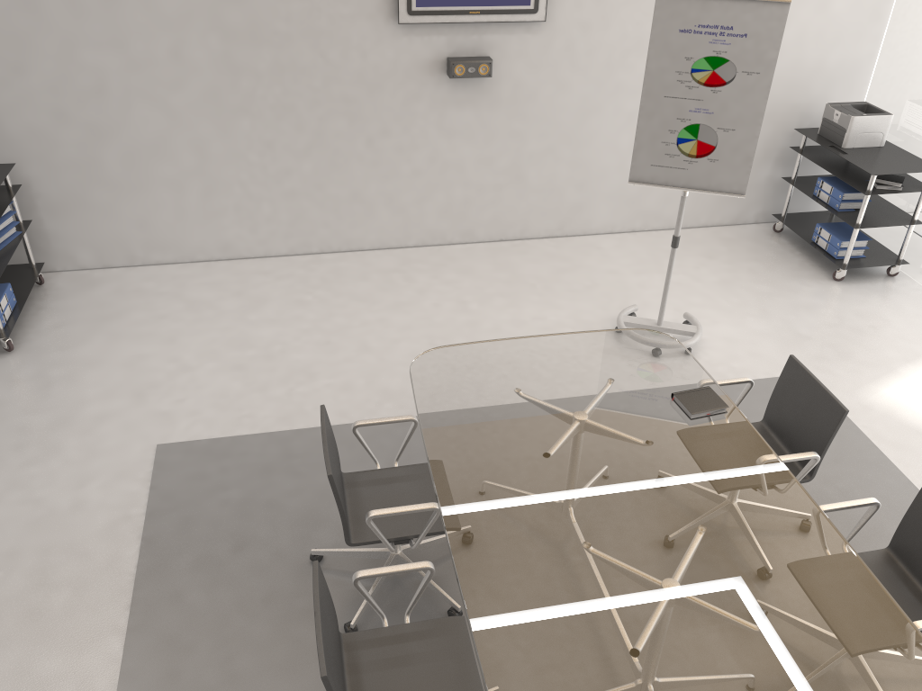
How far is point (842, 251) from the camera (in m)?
6.027
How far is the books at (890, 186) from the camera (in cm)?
564.0
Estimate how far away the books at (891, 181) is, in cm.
562.3
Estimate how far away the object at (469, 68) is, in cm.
549.8
